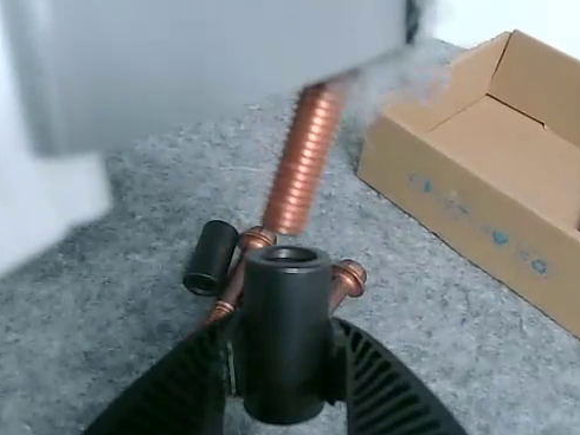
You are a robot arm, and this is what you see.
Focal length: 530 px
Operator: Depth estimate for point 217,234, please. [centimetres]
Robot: 25.8
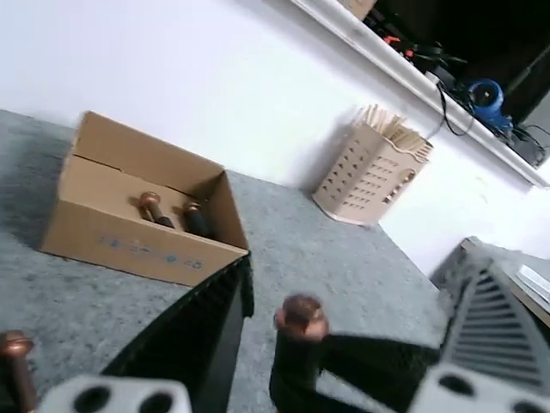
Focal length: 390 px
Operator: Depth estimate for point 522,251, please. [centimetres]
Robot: 145.6
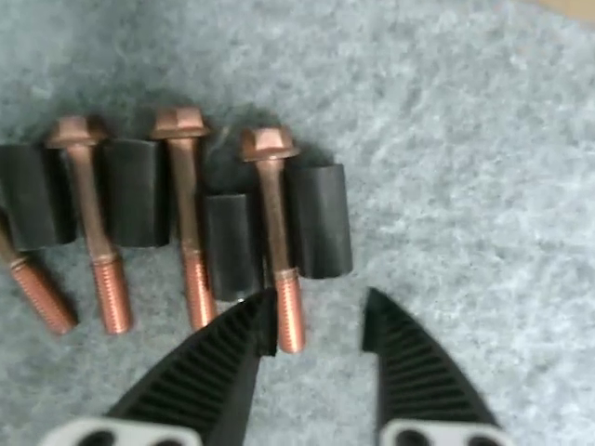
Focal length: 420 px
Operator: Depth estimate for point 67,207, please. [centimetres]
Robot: 13.9
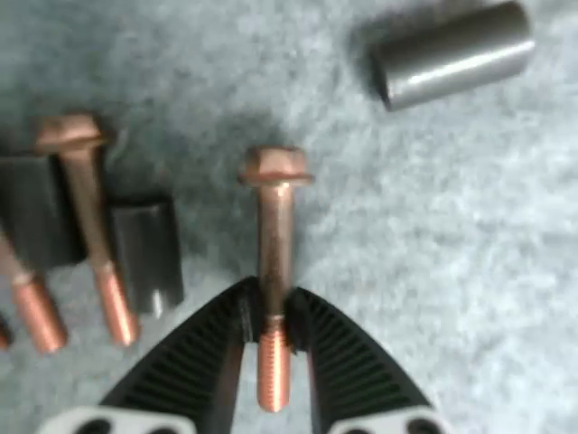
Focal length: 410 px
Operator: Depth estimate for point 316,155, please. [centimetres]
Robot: 12.2
